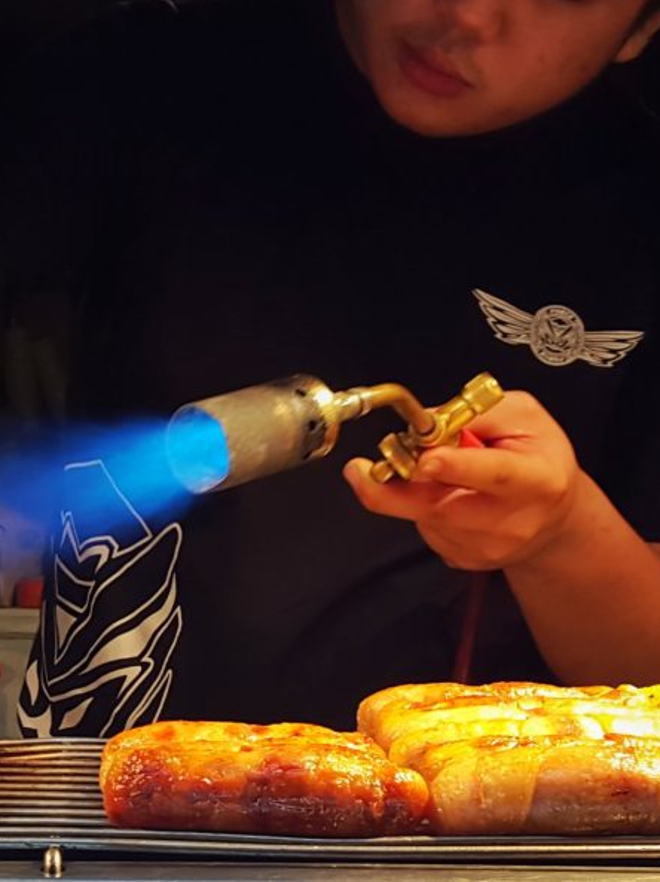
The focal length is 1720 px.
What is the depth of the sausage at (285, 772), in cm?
72.7
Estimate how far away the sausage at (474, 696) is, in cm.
86.3
